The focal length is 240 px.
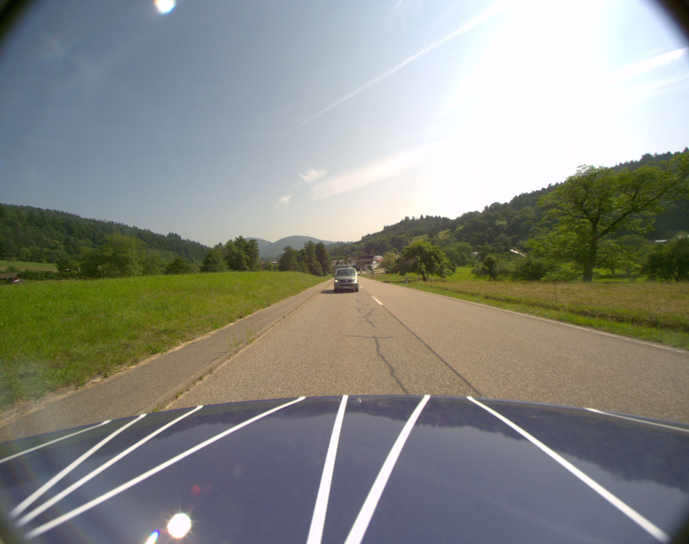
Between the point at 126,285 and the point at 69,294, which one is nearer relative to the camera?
the point at 69,294

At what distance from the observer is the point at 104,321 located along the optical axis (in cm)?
577

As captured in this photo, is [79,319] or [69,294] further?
[69,294]

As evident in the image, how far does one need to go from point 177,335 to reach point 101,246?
321 feet

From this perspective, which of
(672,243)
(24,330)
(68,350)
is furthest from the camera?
(672,243)

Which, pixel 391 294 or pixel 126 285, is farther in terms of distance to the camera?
pixel 391 294

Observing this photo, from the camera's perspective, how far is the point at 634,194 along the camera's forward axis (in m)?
18.3

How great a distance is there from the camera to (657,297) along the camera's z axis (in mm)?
8580

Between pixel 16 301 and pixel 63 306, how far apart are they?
1010mm

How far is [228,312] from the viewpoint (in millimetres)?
8904

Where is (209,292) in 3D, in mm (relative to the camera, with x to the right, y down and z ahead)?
(-6302, 803, 11181)

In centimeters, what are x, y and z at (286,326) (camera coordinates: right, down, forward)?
(-189, 166, 773)

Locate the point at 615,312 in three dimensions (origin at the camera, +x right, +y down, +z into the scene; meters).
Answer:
(8.40, 1.17, 7.55)

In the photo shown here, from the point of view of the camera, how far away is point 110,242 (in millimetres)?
74463

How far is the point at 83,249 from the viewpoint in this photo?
72214 millimetres

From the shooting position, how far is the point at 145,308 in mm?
6982

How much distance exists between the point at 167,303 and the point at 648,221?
31106 mm

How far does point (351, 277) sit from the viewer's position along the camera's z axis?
19934 mm

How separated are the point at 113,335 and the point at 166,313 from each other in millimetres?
2276

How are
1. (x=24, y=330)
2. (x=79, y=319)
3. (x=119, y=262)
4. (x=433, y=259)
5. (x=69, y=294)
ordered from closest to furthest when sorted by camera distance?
1. (x=24, y=330)
2. (x=79, y=319)
3. (x=69, y=294)
4. (x=433, y=259)
5. (x=119, y=262)

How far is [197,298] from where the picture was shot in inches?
372

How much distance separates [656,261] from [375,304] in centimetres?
5592

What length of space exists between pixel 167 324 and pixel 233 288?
7.02 meters
